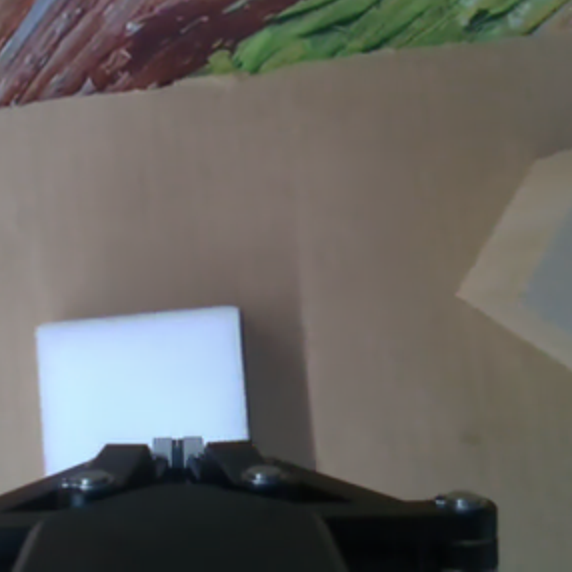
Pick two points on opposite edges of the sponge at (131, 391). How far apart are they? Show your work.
Physical size: about 6.8 cm
Endpoints: (40, 399), (243, 383)
Size in the image = sqrt((243 - 40)^2 + (399 - 383)^2) = 204 px
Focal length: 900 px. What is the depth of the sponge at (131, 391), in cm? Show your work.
Distance from the camera = focal length * physical size / size in the image = 900 * 6.8 / 204 = 30.0 cm
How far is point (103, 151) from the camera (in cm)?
34.1
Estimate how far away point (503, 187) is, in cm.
33.8
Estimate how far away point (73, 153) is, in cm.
34.1
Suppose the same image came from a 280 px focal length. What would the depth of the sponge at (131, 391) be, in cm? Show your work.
Distance from the camera = focal length * physical size / size in the image = 280 * 6.8 / 204 = 9.3 cm
